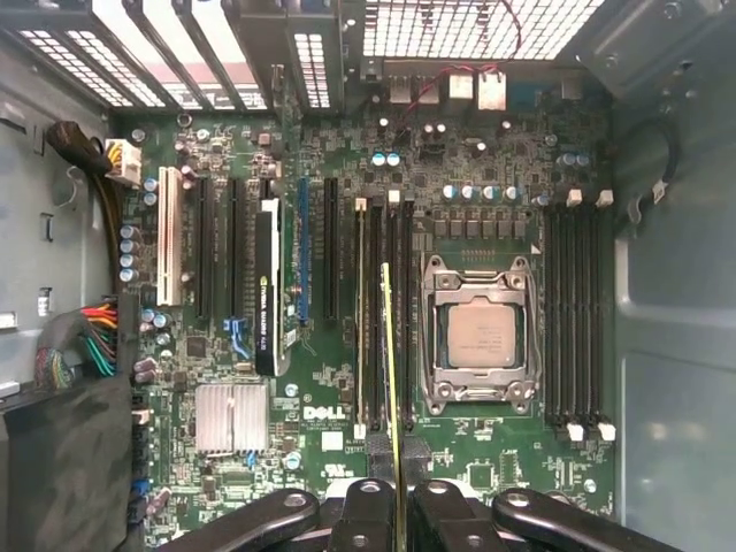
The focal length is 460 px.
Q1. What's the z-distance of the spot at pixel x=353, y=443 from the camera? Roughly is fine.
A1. roughly 12 in

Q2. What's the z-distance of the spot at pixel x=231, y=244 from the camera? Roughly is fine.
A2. roughly 11 in

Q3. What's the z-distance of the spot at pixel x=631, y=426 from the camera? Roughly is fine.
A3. roughly 11 in

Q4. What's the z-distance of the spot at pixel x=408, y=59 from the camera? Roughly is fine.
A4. roughly 10 in

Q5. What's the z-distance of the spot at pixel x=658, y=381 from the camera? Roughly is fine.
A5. roughly 10 in

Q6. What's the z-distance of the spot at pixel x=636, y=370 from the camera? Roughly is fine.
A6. roughly 11 in

